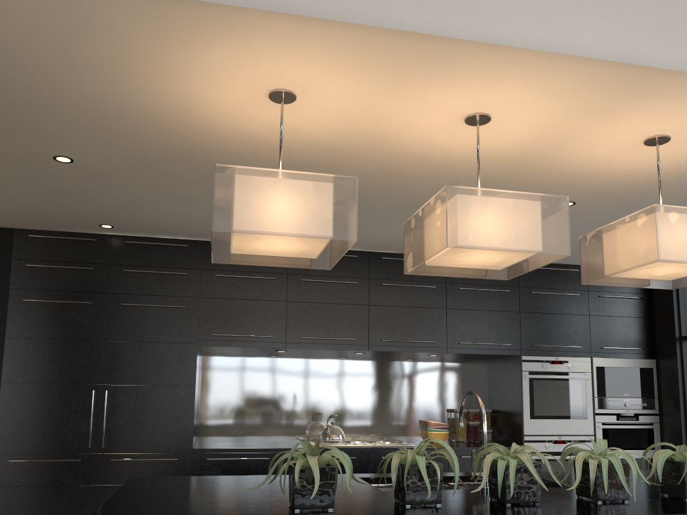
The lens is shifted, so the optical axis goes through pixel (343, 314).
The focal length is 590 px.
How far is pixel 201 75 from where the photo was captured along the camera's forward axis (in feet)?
7.86

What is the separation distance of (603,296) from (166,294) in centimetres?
400

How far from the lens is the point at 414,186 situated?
3.62 m

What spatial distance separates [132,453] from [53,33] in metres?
3.28

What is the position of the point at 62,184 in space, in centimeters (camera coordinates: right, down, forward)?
(-173, -80, 366)

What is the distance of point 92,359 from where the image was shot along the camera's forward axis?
4622 mm

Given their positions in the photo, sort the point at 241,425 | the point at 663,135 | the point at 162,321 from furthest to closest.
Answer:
the point at 241,425 → the point at 162,321 → the point at 663,135

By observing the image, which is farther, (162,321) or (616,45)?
(162,321)

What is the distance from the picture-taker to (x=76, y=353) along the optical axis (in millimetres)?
4601

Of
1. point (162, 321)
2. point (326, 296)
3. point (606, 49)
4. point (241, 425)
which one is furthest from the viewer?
point (241, 425)

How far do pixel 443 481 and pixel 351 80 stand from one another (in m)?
1.93

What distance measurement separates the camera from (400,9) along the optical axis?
2.09 metres

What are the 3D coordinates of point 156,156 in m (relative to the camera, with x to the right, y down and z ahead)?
(-1.02, -0.86, 3.22)

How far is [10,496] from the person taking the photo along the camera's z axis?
14.4ft

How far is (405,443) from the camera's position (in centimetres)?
520

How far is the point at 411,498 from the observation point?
213 cm

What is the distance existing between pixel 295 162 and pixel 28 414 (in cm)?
291

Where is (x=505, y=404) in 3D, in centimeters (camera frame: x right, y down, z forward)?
(154, 86, 564)

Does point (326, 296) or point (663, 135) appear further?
point (326, 296)

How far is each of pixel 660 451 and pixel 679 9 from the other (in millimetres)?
1781

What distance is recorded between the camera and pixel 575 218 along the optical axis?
4217 mm

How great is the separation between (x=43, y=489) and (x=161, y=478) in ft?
7.37

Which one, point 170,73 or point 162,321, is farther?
point 162,321
